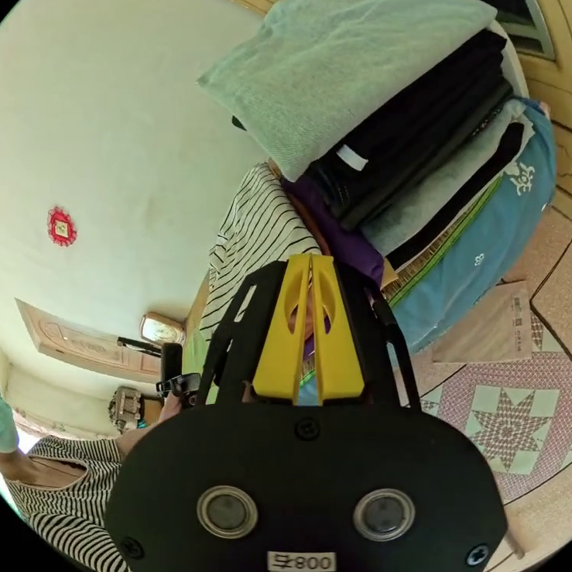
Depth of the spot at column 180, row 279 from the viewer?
around 136.6 centimeters
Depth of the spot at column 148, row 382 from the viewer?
around 231.5 centimeters
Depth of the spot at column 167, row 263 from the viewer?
around 124.5 centimeters
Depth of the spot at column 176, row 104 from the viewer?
around 62.5 centimeters
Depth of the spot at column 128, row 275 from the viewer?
around 122.0 centimeters
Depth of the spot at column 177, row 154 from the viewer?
around 79.5 centimeters
